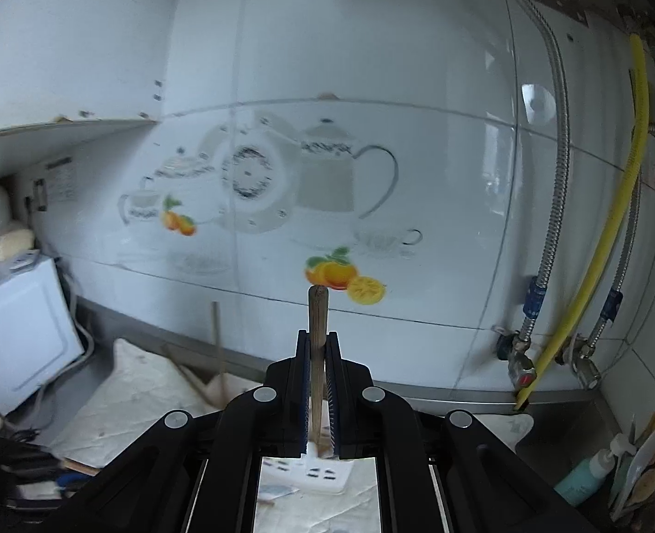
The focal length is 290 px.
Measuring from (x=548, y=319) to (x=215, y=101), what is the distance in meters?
0.521

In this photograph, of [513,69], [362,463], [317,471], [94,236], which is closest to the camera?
[513,69]

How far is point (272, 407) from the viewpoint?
0.073 meters

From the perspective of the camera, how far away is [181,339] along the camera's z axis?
17.28 inches

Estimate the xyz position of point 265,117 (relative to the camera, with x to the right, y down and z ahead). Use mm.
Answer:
(-70, -173, 292)

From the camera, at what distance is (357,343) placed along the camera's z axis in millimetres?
373

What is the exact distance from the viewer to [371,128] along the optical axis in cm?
27.5

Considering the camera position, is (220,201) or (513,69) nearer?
(513,69)

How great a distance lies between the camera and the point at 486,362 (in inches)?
13.51

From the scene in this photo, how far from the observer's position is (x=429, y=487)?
0.043 metres

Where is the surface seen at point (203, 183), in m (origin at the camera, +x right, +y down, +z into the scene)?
(-0.161, -0.109, 0.336)

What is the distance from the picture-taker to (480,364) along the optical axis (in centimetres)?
34.5

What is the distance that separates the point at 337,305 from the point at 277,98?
0.860 ft

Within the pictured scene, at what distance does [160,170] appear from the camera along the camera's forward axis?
34.2cm

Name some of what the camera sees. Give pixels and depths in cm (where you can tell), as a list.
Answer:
- chopstick (318, 319)
- boxy appliance (14, 323)
- tiled wall (360, 70): 25.3 cm

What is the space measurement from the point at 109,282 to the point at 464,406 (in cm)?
68.0

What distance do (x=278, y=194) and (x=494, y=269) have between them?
273 millimetres

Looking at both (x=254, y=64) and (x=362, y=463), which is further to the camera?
(x=362, y=463)
